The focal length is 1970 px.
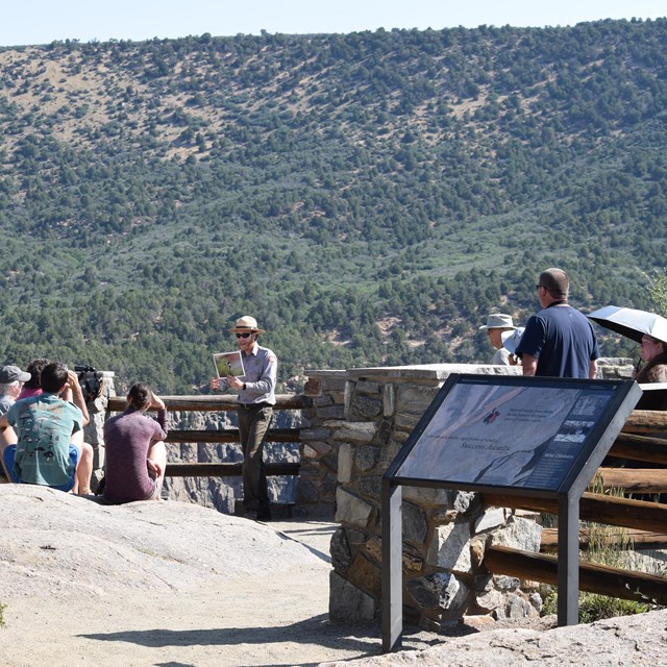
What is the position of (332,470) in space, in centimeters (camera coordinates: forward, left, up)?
(1756, 0, -122)

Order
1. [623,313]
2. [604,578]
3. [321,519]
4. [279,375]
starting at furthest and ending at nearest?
[279,375], [321,519], [623,313], [604,578]

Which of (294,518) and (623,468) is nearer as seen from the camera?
(623,468)

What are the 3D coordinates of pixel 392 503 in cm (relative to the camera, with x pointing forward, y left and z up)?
(756, -23, -66)

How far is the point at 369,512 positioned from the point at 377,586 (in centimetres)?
33

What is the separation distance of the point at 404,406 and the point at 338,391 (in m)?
9.00

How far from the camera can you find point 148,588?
10404 mm

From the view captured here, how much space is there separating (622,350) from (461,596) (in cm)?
5269

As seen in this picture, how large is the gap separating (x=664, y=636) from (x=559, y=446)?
0.93 metres

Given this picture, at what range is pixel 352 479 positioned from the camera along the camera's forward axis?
889 centimetres

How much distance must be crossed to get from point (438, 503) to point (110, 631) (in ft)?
5.30

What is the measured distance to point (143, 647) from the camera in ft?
26.5

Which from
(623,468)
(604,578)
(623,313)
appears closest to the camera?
(604,578)

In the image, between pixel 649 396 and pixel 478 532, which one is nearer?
pixel 478 532

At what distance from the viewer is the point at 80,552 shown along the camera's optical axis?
34.8 ft

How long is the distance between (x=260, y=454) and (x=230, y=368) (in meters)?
1.01

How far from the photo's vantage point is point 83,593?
9.88 meters

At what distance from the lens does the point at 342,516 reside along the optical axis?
8.98 meters

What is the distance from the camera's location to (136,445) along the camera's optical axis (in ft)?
41.1

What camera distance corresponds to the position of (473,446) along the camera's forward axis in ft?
23.8

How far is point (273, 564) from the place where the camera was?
12.0m

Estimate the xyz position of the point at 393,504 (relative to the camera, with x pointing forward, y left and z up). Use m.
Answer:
(7.58, -0.23, -0.66)
